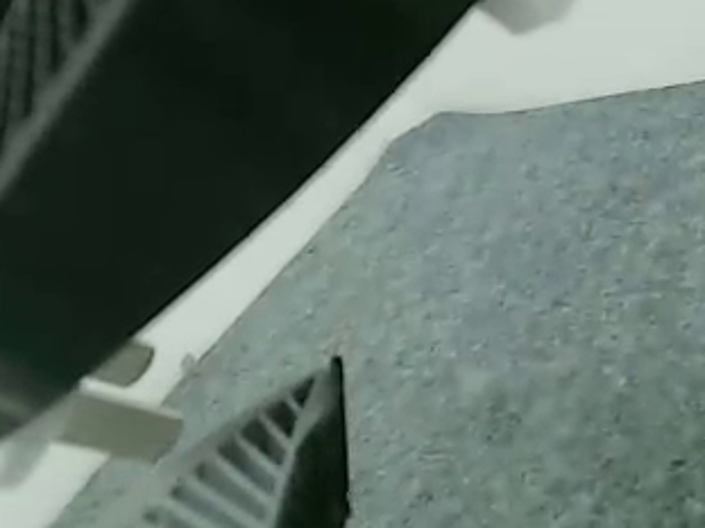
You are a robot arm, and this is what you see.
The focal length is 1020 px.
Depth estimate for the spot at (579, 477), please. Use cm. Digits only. 44.4
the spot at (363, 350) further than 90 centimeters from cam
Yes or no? No
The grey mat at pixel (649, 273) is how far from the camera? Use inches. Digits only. 21.2
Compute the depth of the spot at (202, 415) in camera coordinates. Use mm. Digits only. 643
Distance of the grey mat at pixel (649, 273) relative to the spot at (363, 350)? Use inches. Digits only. 6.9
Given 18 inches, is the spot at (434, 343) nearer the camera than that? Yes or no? No
